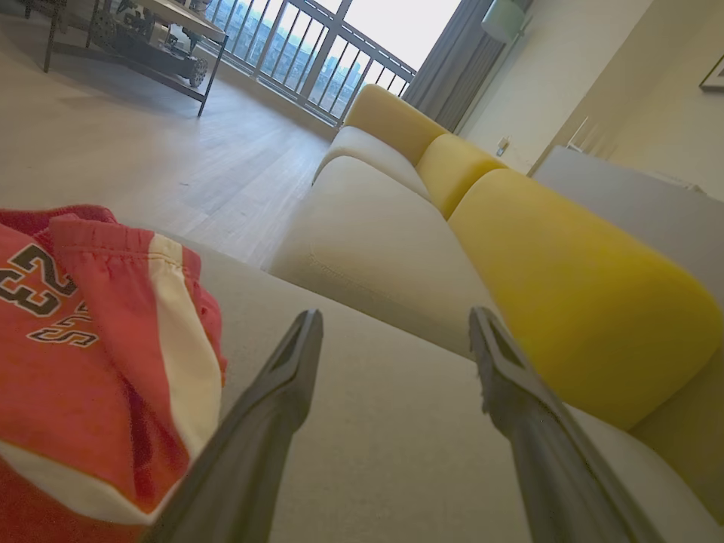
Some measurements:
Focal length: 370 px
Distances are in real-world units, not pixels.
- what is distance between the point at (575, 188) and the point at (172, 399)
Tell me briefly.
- Roughly 68.1 inches.
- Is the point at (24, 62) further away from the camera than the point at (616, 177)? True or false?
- True.
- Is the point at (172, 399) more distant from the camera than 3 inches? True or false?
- True.
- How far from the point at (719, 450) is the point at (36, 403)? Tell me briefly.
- Looks like 41.3 inches.
